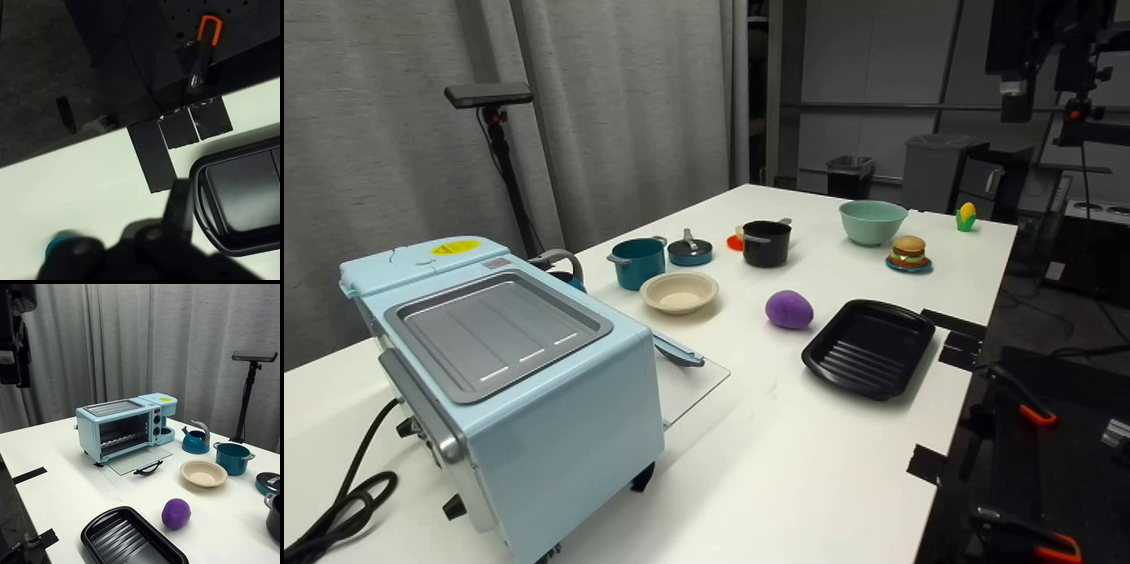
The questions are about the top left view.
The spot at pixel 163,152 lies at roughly 618 millimeters from the camera.
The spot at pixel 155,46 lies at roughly 575 millimeters from the camera.
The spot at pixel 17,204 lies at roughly 760 millimeters from the camera.
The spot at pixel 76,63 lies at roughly 1600 millimeters from the camera.
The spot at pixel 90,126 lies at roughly 1540 millimeters from the camera.
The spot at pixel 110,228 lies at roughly 696 millimeters from the camera.
